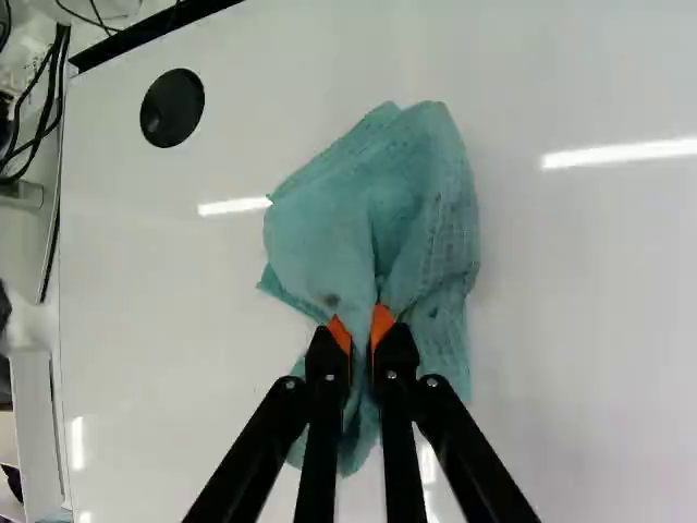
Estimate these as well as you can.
Q1. Let me check the distance from point (96, 243) to the black disc at (172, 107).
A1. 182 mm

Q2. Camera-to-black disc at (172, 107) range?
A2. 280 mm

Q3. If I'm looking through this camera, how far away is point (118, 503)?
A3. 273 mm

Q4. Not the pixel distance, the real one: how far is point (118, 503) from point (638, 154)?
A4. 584 mm

